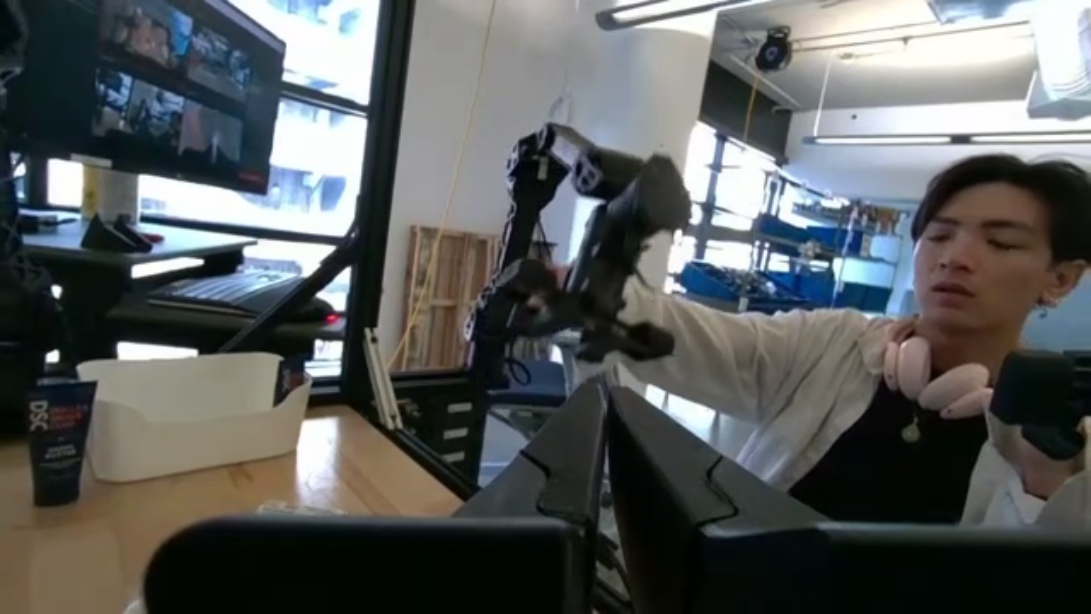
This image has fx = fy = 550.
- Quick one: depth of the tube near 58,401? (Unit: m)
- 0.447 m
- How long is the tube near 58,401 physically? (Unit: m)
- 0.102 m
